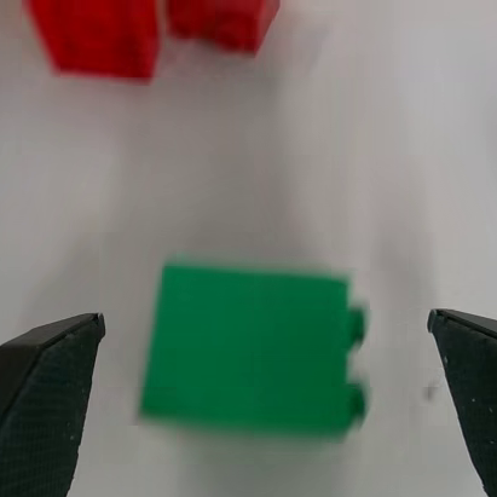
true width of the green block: 4.1 centimeters.
